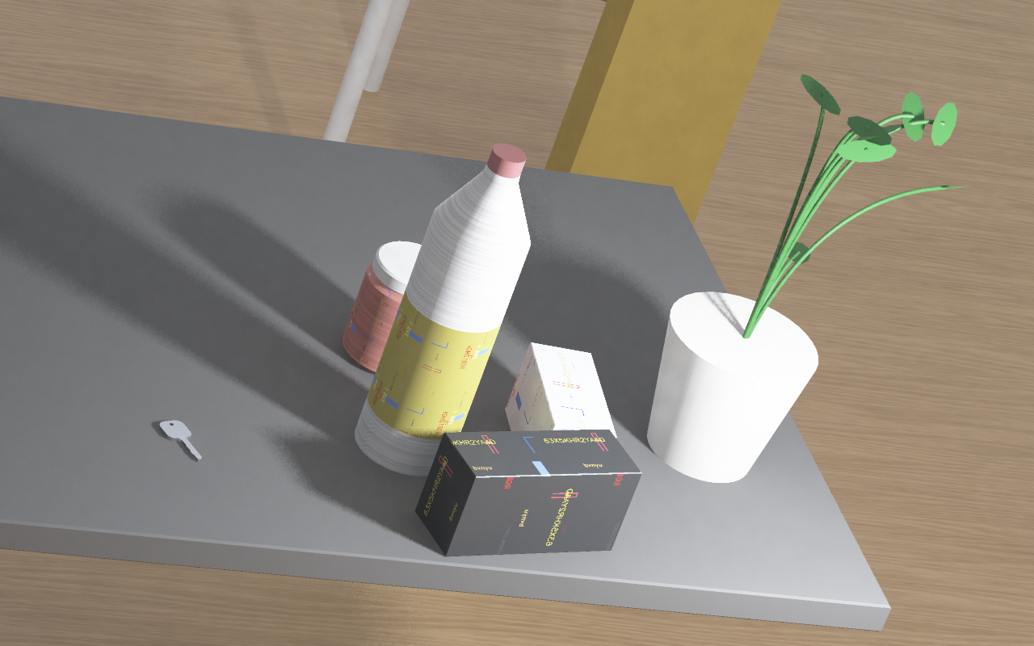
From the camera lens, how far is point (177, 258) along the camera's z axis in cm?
406.6

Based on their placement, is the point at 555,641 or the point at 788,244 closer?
the point at 788,244

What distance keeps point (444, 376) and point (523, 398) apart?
16.4cm

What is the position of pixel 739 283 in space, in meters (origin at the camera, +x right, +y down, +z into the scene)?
(0.294, -0.052, 5.874)

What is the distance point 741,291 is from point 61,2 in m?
0.99

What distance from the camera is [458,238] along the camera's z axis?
12.368 feet

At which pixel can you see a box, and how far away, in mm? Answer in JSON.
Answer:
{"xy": [527, 492], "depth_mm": 3793}

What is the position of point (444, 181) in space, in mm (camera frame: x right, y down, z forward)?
(-71, -139, 4344)

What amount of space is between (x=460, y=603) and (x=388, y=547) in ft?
4.17

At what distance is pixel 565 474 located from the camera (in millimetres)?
3802

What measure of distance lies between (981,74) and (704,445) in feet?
8.97

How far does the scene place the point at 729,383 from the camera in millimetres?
3955

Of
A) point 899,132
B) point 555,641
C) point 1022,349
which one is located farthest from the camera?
point 899,132

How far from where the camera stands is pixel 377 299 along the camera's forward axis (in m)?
3.97

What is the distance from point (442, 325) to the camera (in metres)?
3.81

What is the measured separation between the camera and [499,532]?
12.492 feet

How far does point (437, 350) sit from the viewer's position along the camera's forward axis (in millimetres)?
3818

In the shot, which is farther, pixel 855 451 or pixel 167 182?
pixel 855 451
